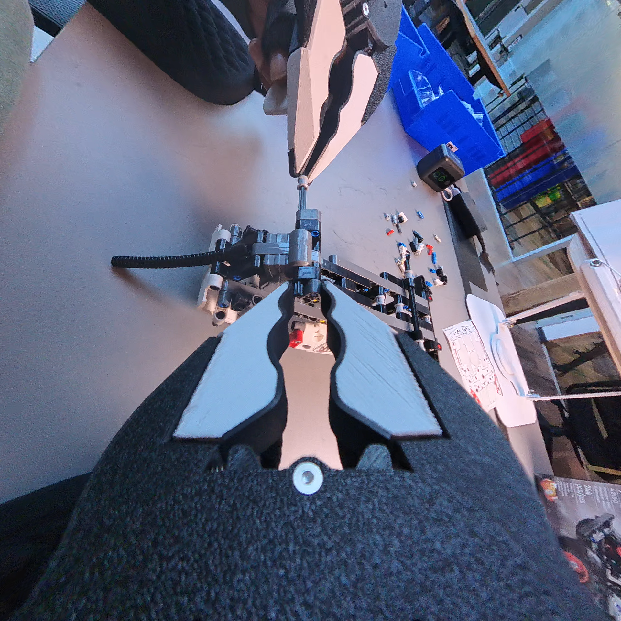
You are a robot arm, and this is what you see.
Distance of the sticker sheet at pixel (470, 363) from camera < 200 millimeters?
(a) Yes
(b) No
b
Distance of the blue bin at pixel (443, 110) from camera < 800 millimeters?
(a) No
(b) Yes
b
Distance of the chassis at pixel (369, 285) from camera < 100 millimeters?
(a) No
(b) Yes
a
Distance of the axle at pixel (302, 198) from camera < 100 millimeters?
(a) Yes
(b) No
b
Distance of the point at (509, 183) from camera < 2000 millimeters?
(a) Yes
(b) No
b
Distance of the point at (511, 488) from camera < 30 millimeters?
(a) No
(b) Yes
a
